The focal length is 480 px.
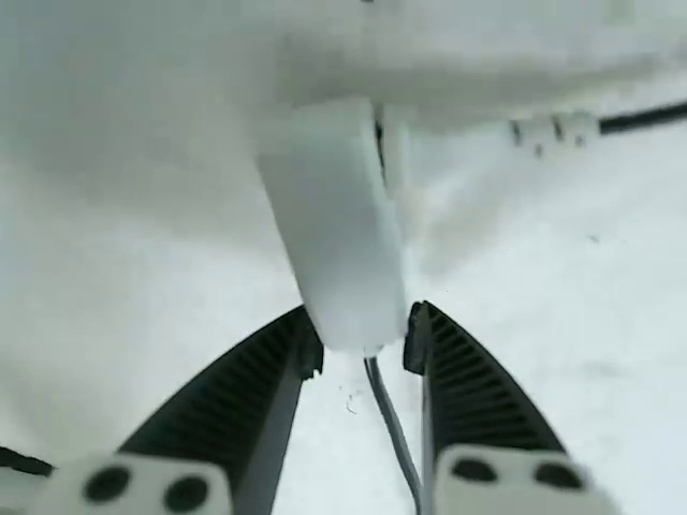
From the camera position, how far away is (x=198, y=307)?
0.15m

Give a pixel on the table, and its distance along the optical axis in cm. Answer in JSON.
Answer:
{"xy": [140, 215], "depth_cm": 13.1}

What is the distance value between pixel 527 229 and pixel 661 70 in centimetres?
4.2

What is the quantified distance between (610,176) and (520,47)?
0.117 feet

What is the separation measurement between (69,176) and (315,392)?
99 millimetres

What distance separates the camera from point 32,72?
110 millimetres

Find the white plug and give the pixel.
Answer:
(338, 241)

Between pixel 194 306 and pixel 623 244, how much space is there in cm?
12.0

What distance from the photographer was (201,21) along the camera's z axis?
99 mm

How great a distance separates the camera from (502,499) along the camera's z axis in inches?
2.81

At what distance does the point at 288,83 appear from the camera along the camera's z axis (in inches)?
4.08

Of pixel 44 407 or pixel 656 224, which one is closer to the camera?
pixel 656 224

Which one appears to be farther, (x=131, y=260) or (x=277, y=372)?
(x=131, y=260)

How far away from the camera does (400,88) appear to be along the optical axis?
0.10 metres

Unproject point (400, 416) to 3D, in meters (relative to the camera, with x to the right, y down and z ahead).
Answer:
(0.016, 0.055, 0.168)

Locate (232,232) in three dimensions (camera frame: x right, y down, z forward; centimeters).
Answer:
(-3.3, -0.7, 13.0)

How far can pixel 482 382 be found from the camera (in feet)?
0.32

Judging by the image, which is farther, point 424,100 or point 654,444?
point 654,444

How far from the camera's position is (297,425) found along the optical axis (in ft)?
0.59
